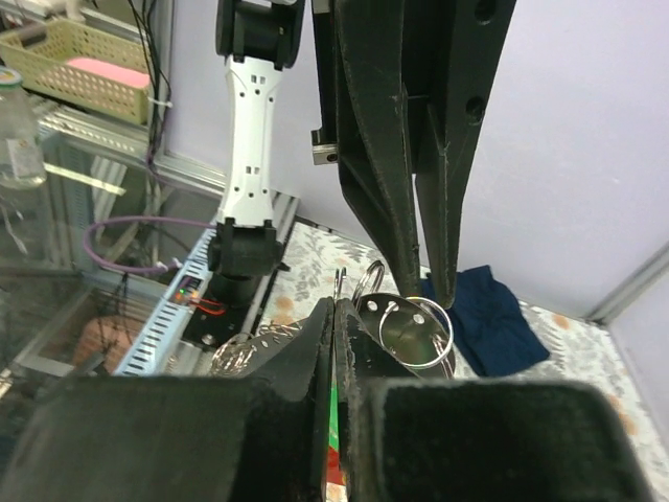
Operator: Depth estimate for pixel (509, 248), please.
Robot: 85.2cm
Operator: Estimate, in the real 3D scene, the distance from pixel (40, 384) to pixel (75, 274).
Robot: 16.4cm
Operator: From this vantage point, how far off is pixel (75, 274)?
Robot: 55.3cm
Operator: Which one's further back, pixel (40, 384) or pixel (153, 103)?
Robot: pixel (153, 103)
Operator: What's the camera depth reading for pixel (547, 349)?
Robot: 71.1cm
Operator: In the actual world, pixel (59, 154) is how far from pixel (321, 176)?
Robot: 47.2cm
